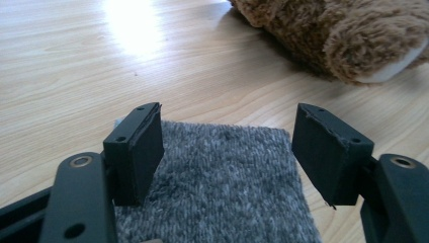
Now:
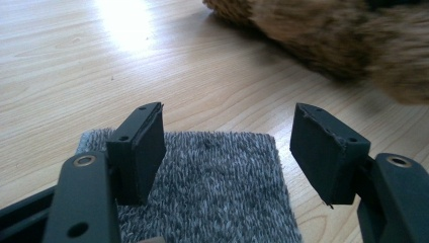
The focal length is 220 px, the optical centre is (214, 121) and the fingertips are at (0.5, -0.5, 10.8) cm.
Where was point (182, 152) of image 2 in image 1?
[206, 141]
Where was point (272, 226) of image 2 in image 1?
[287, 209]
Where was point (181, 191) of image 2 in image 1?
[205, 174]
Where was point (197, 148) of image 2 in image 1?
[219, 138]
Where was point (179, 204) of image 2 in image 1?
[204, 186]
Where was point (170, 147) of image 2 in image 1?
[195, 136]
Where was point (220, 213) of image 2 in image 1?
[240, 196]
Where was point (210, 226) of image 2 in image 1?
[232, 206]
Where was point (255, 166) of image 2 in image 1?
[272, 156]
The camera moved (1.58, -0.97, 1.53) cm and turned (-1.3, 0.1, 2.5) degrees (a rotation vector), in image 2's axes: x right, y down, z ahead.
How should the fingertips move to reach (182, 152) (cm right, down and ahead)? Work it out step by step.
Same point in image 1: (206, 141)
Lens distortion: small
With the camera's turn undone = (206, 141) rotated by (1.3, -0.1, -2.5) degrees = (206, 136)
Parallax in x = 206 - 182 = 24 px
Pixels from centre = 206 - 214 = -8 px
Depth = (focal length * move right - pixels from centre * move ahead) / parallax = (220 * 1.58 - (-8) * 1.53) / 24 = (347.6 - (-12.24)) / 24 = 359.84 / 24 = 15.0 cm
Right of the camera = (x - centre x) * depth / focal length = (182 - 214) * 15.0 / 220 = -2.2 cm
Down from the camera = (y - centre y) * depth / focal length = (152 - 121) * 15.0 / 220 = 2.1 cm
From the fingertips = (right, down, depth) - fingertips = (-2.2, 2.1, 15.0) - (0.5, -0.5, 10.8) = (-2.7, 2.6, 4.2) cm
Between the fingers? no
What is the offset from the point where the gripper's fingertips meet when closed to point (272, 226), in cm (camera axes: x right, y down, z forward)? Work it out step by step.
Same point in image 1: (287, 209)
Lens distortion: small
With the camera's turn undone = (287, 209) rotated by (1.3, -0.1, -2.5) degrees = (290, 200)
Parallax in y = 200 - 226 = -26 px
Pixels from centre = 200 - 121 = 79 px
Depth = (focal length * move down - pixels from centre * move ahead) / parallax = (220 * (-0.97) - 79 * 1.53) / (-26) = (-213.4 - 120.87) / (-26) = -334.27 / (-26) = 12.9 cm
Right of the camera = (x - centre x) * depth / focal length = (272 - 214) * 12.9 / 220 = 3.4 cm
Down from the camera = (y - centre y) * depth / focal length = (226 - 121) * 12.9 / 220 = 6.2 cm
From the fingertips = (right, down, depth) - fingertips = (3.4, 6.2, 12.9) - (0.5, -0.5, 10.8) = (2.9, 6.7, 2.1) cm
Between the fingers? no
